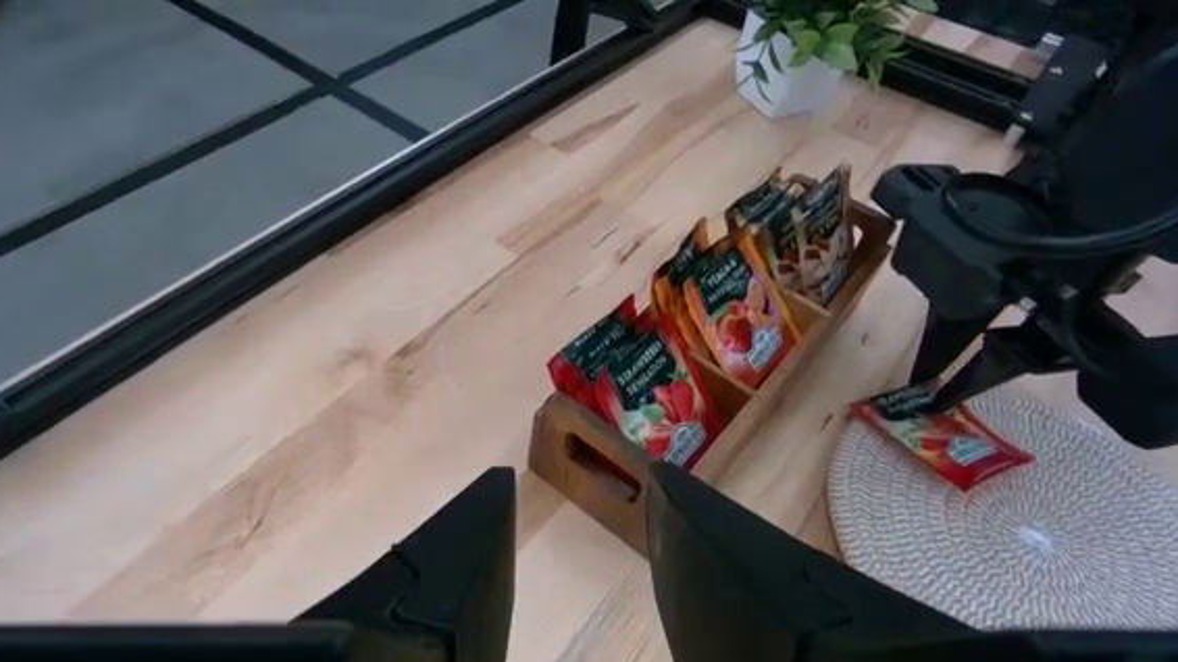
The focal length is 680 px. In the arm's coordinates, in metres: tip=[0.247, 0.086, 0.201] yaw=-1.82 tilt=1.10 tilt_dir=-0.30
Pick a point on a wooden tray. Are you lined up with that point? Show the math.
Wooden tray: pixel (754, 425)
Spot straight below the gripper: below the image
Offset right in the image ≈ 0.124 m
Offset up in the image ≈ 0.155 m
Image right, in the arm's axes = (cos(yaw), sin(yaw)) = (cos(-1.82), sin(-1.82)) = (-0.247, -0.969)
Image up, in the arm's axes = (-sin(yaw), cos(yaw)) = (0.969, -0.247)
Move = offset right × image right + offset up × image up = 0.124 × (-0.247, -0.969) + 0.155 × (0.969, -0.247) = (0.120, -0.158) m
Goal = tip + move = (0.247, 0.086) + (0.120, -0.158) = (0.367, -0.072) m
Distance to move = √(0.120² + (-0.158)²) = 0.198 m
Lined up (within 0.02 m)? 0.198 ≥ 0.02, so no
